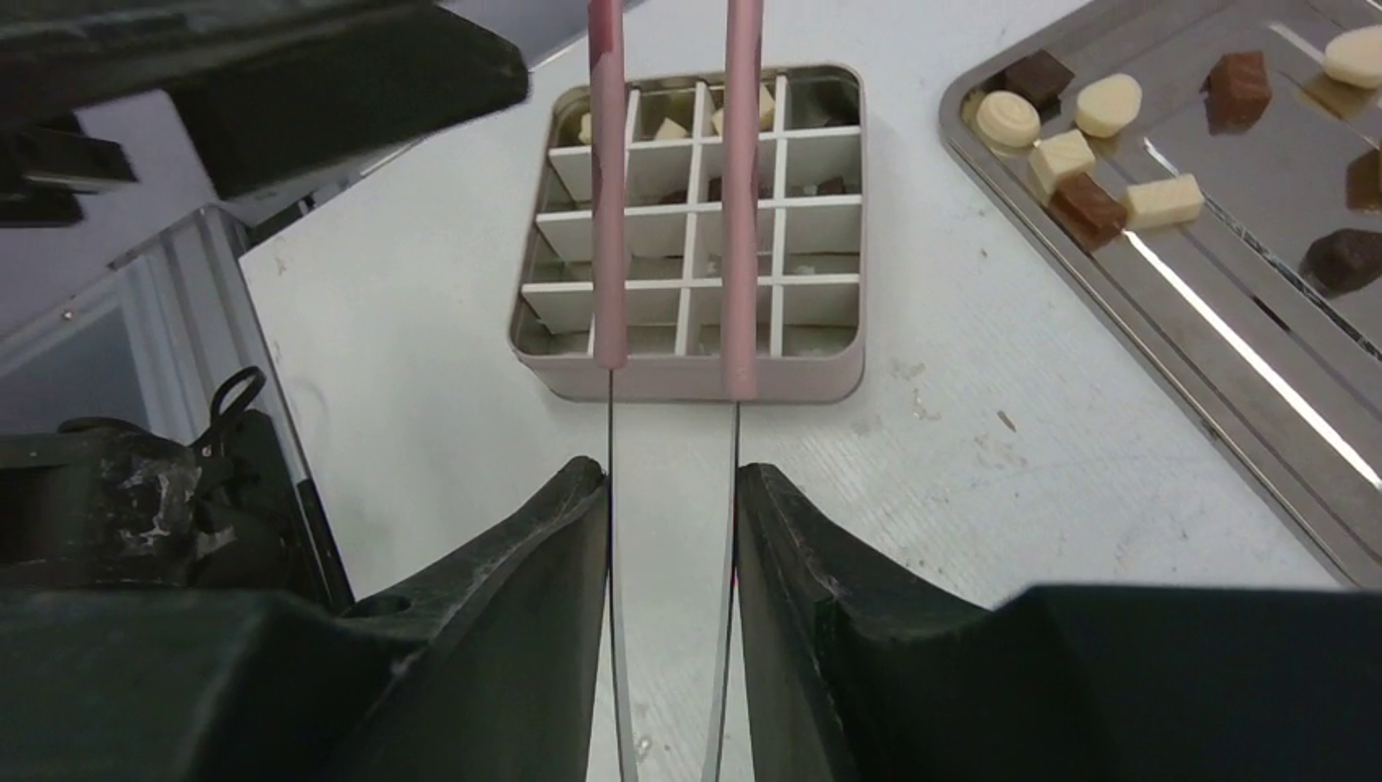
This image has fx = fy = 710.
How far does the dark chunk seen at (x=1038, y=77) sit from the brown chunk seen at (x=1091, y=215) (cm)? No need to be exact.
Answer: 10 centimetres
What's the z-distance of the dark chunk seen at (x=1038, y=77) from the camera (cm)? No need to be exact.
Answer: 41 centimetres
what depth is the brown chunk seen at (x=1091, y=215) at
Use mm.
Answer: 371 millimetres
